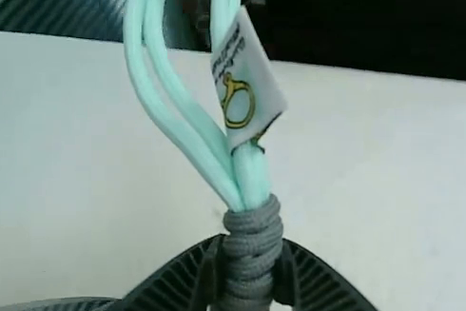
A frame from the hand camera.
(1) Need the paper tag at column 251, row 97's length. (in centimetres) A rough figure will do.
Solution: Physically, the paper tag at column 251, row 97 is about 3cm in length.
(2) How far off is the paper tag at column 251, row 97 from whoever took this picture? (in centimetres) A rough figure will do.
Solution: Along the camera's viewing axis, the paper tag at column 251, row 97 is 12cm out.
